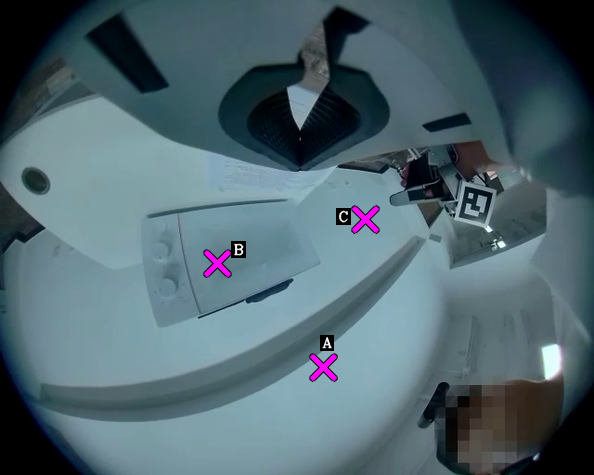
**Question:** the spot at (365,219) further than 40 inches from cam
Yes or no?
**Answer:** yes

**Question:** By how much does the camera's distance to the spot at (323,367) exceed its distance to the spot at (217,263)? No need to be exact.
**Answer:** 13 inches

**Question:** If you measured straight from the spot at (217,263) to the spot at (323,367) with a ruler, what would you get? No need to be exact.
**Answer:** 32 inches

